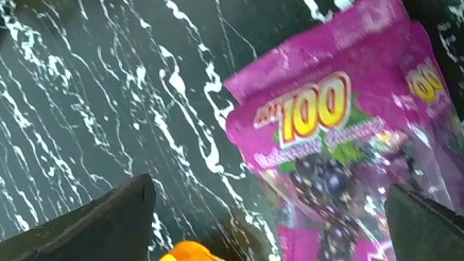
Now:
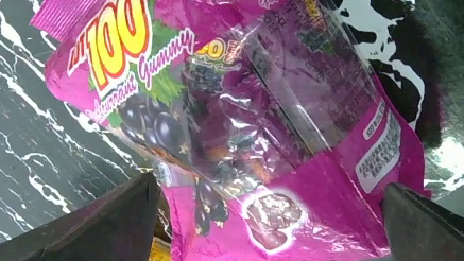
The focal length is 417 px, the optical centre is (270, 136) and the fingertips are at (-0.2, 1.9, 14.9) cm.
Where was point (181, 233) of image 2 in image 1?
out of view
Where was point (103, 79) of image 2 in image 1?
[290, 136]
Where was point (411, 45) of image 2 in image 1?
out of view
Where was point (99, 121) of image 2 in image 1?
[267, 164]
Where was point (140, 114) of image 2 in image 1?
[315, 166]
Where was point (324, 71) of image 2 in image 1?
[459, 166]
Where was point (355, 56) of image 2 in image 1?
out of view
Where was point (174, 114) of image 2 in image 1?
[347, 172]
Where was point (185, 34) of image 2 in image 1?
[376, 121]
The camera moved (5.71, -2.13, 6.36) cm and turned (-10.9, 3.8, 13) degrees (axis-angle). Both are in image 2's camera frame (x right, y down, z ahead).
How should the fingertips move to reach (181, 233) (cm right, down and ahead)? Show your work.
Match in image 1: out of view, so can't triangulate
Depth ≈ 21.3 cm
Right of the camera = (x - centre x) × depth / focal length = (181 - 270) × 21.3 / 417 = -4.5 cm
Down from the camera = (y - centre y) × depth / focal length = (233 - 136) × 21.3 / 417 = 5.0 cm
From the fingertips = (right, down, depth) - fingertips = (-4.5, 5.0, 21.3) - (-0.2, 1.9, 14.9) = (-4.3, 3.1, 6.4) cm
Between the fingers? no
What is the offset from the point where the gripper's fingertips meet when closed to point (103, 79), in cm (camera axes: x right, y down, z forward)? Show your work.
Match in image 1: (290, 136)
Lens distortion: small
Corrected for the turn = (290, 136) rotated by (10.9, -3.8, -13) degrees = (253, 55)
Shift in x = 253 - 103 = 150 px
Pixels from centre = 253 - 270 = -17 px
Depth = (focal length × move right - pixels from centre × move ahead) / shift = (417 × 5.71 - (-17) × 6.36) / 150 = (2381.07 - (-108.12)) / 150 = 2489.19 / 150 = 16.6 cm
Right of the camera = (x - centre x) × depth / focal length = (103 - 270) × 16.6 / 417 = -6.6 cm
Down from the camera = (y - centre y) × depth / focal length = (79 - 136) × 16.6 / 417 = -2.3 cm
From the fingertips = (right, down, depth) - fingertips = (-6.6, -2.3, 16.6) - (-0.2, 1.9, 14.9) = (-6.4, -4.2, 1.7) cm
Between the fingers? no
